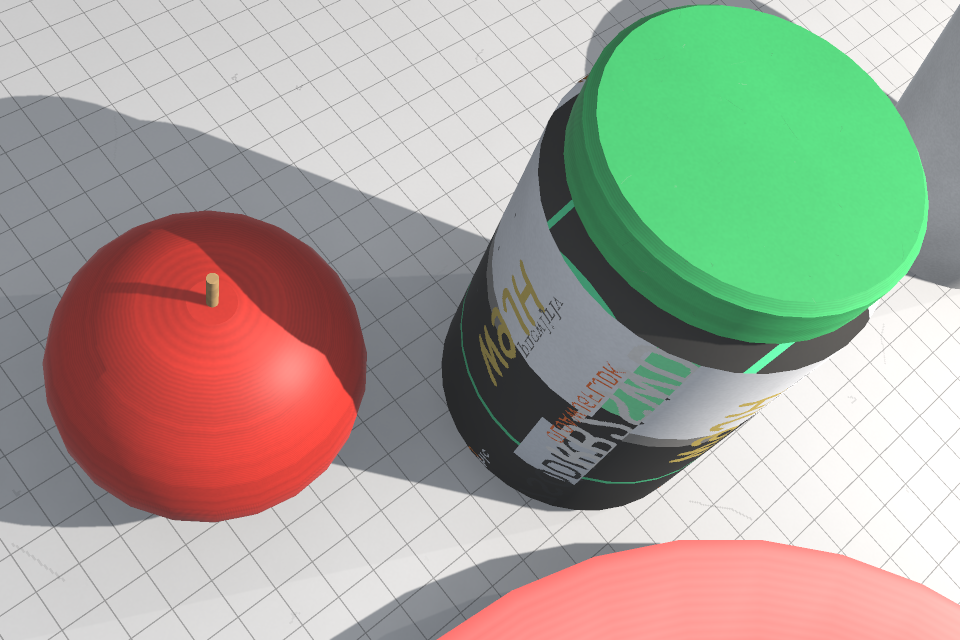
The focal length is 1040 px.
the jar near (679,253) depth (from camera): 176mm.
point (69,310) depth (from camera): 216mm.
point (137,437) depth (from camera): 207mm.
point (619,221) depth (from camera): 179mm.
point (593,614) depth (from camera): 251mm.
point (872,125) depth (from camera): 200mm.
